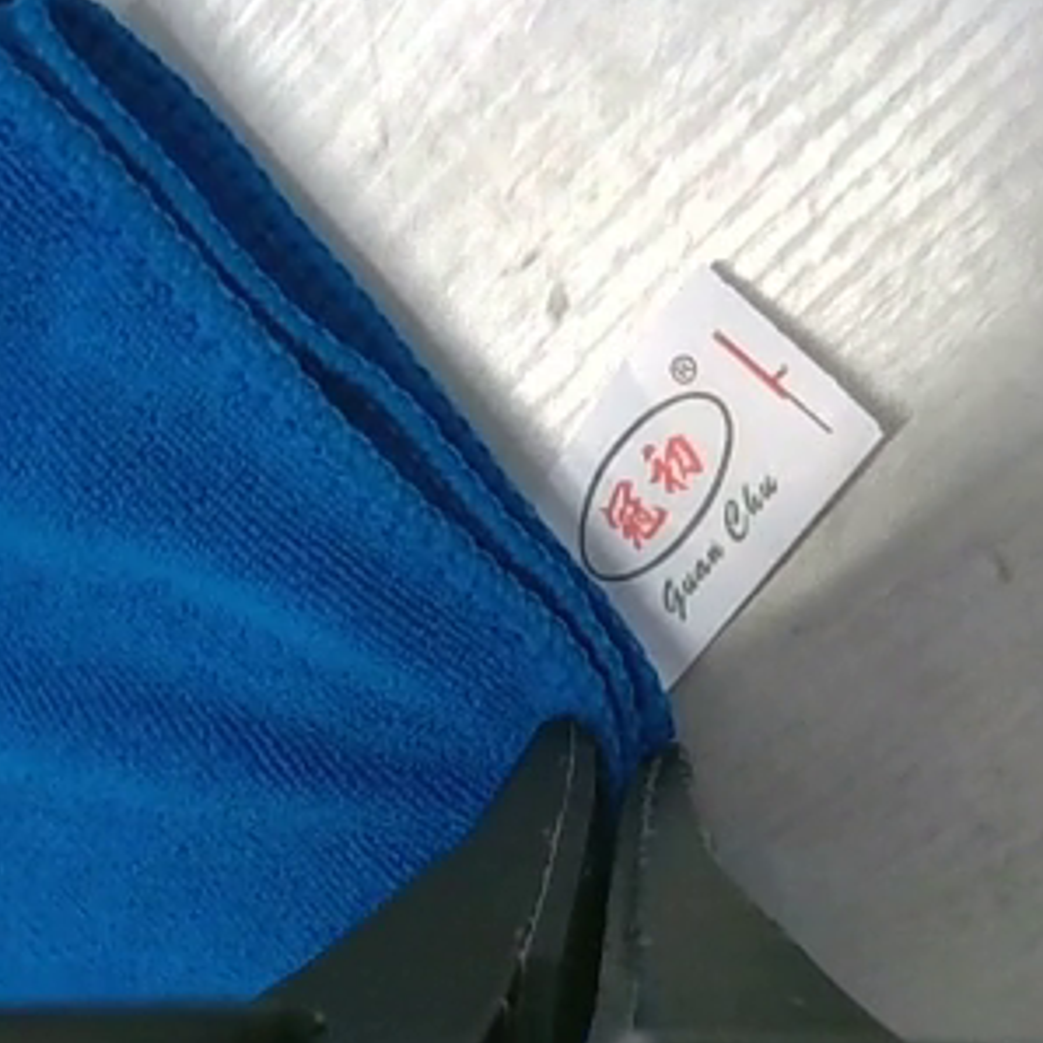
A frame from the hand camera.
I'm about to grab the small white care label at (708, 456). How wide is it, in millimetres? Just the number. 33
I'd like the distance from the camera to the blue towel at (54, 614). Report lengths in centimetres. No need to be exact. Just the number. 16
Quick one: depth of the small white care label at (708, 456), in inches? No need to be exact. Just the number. 6
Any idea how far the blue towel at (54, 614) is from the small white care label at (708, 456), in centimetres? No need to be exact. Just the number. 8
